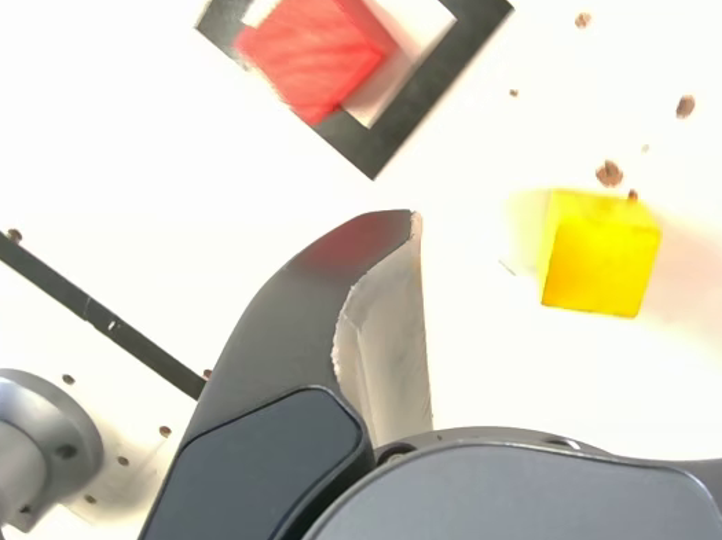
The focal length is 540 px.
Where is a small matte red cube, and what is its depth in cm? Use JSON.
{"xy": [321, 41], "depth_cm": 19.6}
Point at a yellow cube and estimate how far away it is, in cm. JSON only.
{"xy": [603, 238], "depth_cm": 21.0}
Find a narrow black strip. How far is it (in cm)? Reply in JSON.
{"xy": [10, 252], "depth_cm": 31.2}
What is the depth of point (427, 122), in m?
0.24
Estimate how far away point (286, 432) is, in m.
0.07
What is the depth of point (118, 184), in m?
0.28
